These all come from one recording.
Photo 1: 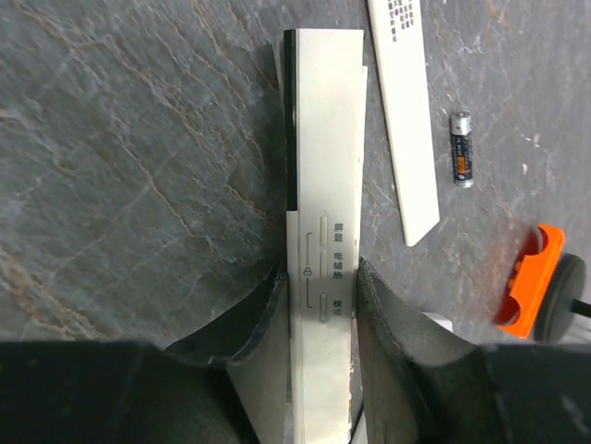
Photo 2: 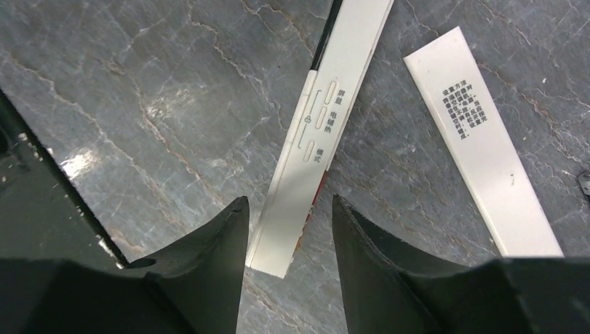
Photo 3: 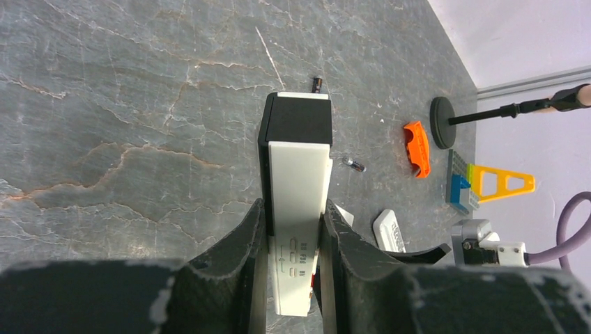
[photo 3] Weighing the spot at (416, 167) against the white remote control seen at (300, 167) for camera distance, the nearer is the white remote control seen at (300, 167).
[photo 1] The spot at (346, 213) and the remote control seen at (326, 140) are 23 millimeters apart.
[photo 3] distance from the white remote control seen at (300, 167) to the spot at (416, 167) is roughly 511 millimeters
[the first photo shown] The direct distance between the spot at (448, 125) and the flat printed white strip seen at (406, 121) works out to 44 millimeters.
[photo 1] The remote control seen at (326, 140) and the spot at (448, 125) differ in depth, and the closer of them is the remote control seen at (326, 140).
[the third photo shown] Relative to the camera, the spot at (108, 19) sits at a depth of 212 millimeters.
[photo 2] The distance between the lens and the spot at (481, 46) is 154 millimeters.
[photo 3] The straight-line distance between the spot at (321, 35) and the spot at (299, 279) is 322 millimeters.
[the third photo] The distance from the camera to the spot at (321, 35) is 382 millimeters.
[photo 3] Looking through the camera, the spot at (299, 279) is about 153 millimeters away.
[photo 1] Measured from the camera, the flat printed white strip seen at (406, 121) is 175 millimeters away.
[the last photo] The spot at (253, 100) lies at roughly 299 millimeters from the camera.
